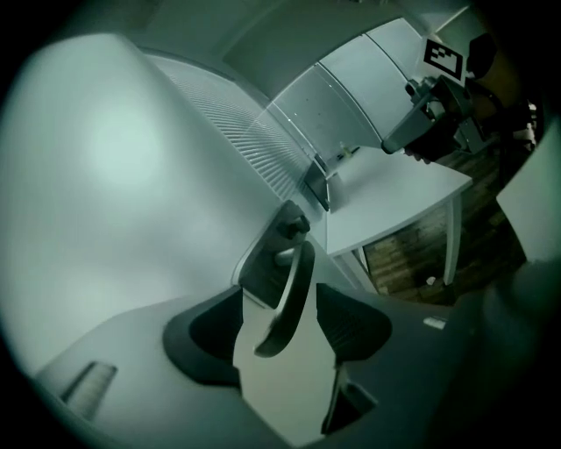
the spot at x=292, y=143 depth estimate (cm):
117.4
the spot at x=341, y=184 camera range (cm):
90.1
sensor-to-spot at x=159, y=218 distance (cm):
15.1
